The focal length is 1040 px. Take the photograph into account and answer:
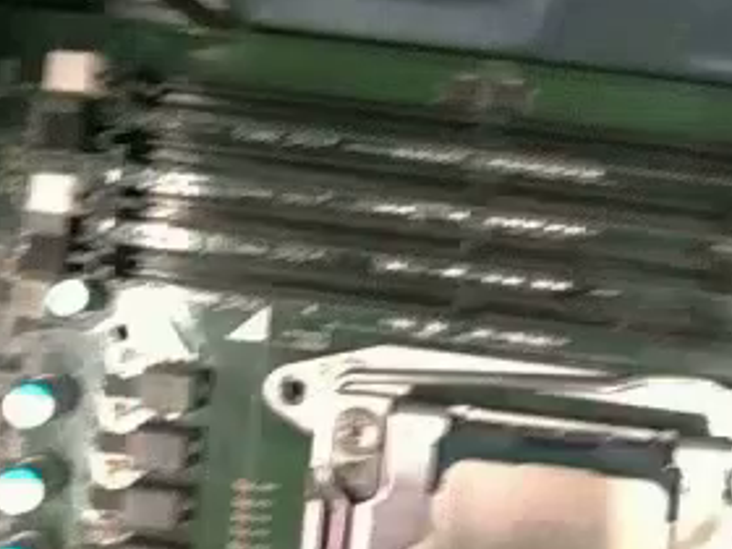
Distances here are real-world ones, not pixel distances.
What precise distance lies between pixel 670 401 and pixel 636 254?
0.027 metres

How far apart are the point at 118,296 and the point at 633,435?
0.097 meters

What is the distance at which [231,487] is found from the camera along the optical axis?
0.192 meters

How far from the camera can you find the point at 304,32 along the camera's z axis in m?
0.193

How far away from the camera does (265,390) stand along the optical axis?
0.628 feet

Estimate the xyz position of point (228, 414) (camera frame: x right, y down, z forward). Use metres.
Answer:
(-0.025, 0.025, 0.192)

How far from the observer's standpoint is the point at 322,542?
189 millimetres

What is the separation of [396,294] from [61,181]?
65 millimetres

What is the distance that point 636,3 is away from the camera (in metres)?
0.166

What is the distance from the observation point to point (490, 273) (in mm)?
189

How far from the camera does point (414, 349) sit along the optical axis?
0.189 metres

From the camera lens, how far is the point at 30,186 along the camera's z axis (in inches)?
7.62

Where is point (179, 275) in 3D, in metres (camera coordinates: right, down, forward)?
(-0.034, 0.000, 0.192)

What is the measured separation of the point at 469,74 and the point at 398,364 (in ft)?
0.179

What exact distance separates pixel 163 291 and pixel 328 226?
0.107ft

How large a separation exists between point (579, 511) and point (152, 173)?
9.8cm

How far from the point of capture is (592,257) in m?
0.187

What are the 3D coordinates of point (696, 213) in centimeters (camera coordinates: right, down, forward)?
(6.0, -1.1, 18.6)
